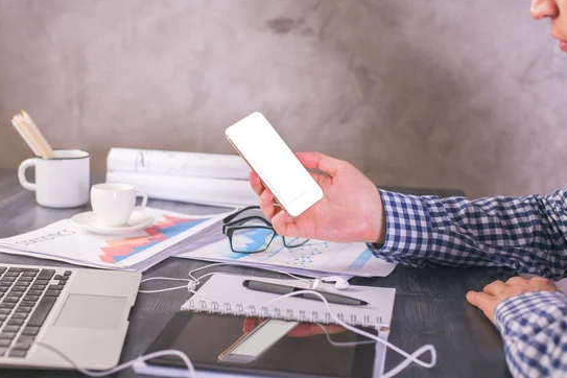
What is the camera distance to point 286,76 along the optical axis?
1.56 metres

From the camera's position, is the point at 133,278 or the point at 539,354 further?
the point at 133,278

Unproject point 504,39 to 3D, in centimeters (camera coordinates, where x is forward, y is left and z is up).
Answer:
(150, -50, 34)

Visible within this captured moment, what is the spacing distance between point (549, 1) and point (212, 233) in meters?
0.59

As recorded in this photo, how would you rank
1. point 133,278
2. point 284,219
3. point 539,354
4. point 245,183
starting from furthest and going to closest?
1. point 245,183
2. point 284,219
3. point 133,278
4. point 539,354

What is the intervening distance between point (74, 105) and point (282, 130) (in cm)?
51

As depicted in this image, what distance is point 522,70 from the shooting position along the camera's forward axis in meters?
1.51

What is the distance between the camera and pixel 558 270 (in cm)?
100

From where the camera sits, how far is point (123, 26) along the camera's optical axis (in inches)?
61.6

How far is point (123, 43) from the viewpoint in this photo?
1574 mm

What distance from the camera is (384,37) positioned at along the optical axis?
1.53m

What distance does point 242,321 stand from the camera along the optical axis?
67 cm

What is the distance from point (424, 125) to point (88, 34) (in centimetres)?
83

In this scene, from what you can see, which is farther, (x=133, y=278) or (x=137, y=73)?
(x=137, y=73)

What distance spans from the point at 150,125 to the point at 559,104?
0.97 metres

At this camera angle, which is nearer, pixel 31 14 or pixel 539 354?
pixel 539 354

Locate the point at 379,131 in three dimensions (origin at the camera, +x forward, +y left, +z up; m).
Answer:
(1.57, -0.23, 0.14)

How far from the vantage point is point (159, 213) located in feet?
3.85

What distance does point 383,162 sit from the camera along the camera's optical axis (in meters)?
1.59

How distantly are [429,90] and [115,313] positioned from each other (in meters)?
1.07

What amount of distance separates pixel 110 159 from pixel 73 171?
0.15 meters

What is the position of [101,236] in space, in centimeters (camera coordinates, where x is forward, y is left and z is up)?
(100, 28, -7)

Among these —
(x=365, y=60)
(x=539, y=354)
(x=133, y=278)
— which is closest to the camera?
(x=539, y=354)
